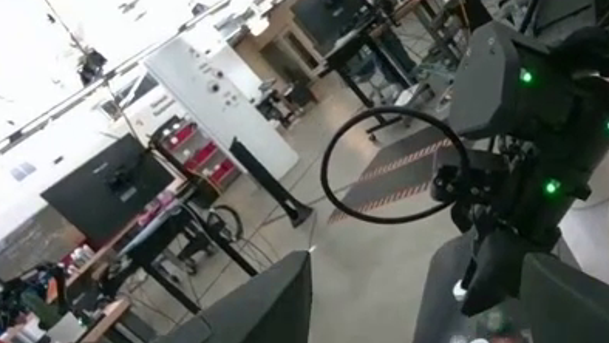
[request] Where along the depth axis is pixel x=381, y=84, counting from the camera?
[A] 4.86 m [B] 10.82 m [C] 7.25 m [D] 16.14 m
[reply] [A] 4.86 m
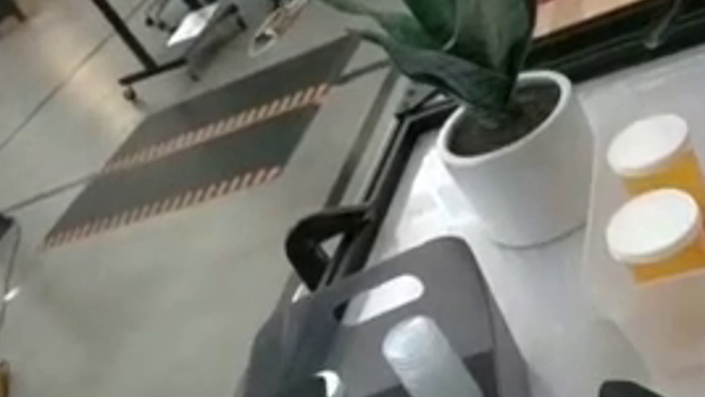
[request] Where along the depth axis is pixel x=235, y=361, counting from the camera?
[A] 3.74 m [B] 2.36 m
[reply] [B] 2.36 m
